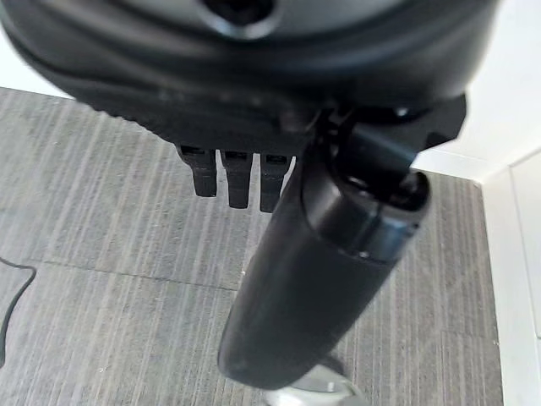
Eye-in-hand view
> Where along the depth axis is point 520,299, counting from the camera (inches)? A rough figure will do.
23
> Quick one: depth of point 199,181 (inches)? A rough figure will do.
6
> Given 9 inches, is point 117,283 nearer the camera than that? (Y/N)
N.
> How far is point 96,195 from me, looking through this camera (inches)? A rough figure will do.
24
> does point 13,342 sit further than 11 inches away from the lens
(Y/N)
Y.
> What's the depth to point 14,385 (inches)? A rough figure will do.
20
